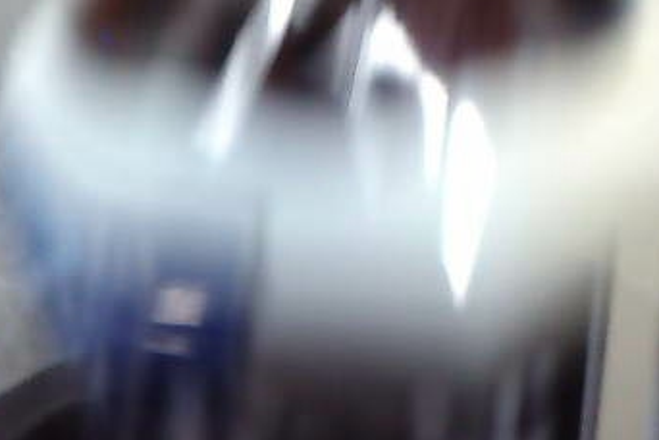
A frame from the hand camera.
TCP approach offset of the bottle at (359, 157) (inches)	1.5
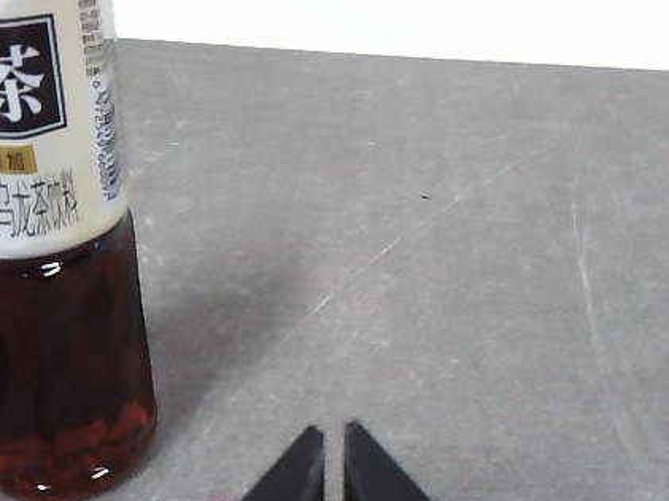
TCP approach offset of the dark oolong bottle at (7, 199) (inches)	2.6
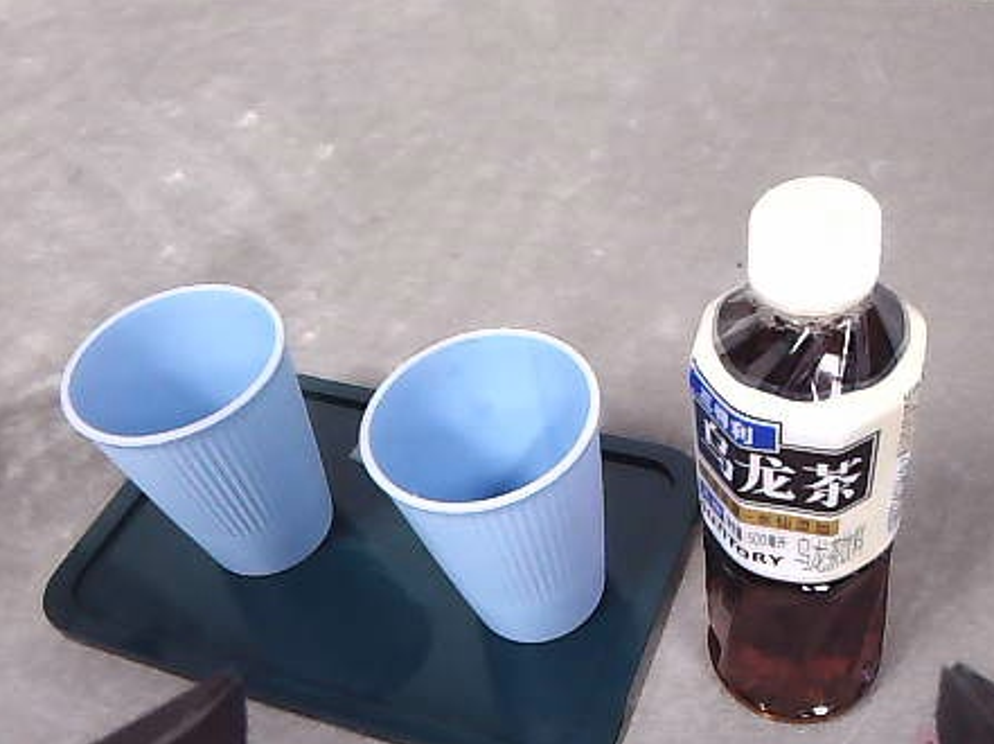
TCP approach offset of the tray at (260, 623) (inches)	10.6
